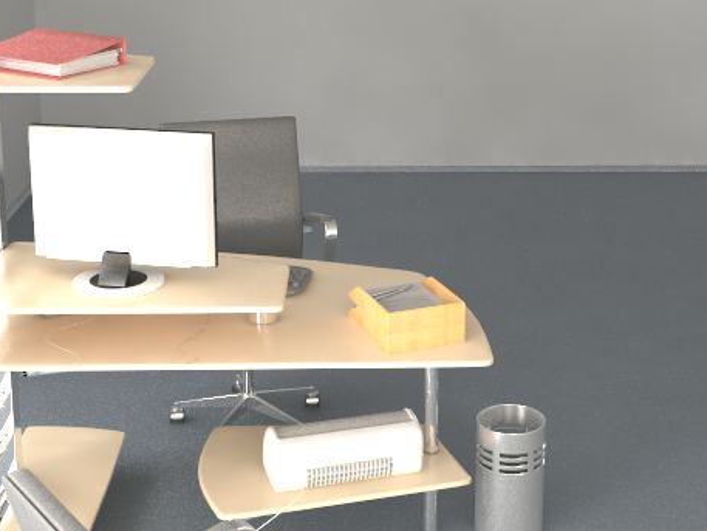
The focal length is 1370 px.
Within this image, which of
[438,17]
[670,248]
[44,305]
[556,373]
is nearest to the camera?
[44,305]

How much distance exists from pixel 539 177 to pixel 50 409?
380cm

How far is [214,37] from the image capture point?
26.1 feet

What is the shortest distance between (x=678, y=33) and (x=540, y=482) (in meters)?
4.47

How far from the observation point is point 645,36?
312 inches

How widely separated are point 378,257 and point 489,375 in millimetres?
1474

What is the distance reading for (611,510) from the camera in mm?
4386

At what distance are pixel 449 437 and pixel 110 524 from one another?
1214 mm

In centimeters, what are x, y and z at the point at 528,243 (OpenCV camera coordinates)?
(88, -11, 689)

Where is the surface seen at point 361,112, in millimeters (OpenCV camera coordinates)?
(46, -908, 8105)

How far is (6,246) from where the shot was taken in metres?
4.10

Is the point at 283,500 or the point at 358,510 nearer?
the point at 283,500

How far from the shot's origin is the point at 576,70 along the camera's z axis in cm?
801

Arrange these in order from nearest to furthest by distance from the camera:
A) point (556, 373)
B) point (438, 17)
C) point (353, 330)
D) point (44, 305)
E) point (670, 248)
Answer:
point (44, 305) < point (353, 330) < point (556, 373) < point (670, 248) < point (438, 17)

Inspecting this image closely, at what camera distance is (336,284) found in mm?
4229

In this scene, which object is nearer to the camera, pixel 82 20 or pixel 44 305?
pixel 44 305

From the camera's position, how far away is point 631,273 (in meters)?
6.46

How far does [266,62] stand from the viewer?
801 cm

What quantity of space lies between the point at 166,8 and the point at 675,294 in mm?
3474

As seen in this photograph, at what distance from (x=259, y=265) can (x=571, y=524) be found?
130 cm

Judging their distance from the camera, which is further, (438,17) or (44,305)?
(438,17)

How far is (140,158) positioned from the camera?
368cm

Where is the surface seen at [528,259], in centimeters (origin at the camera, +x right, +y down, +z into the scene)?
(85, -3, 667)
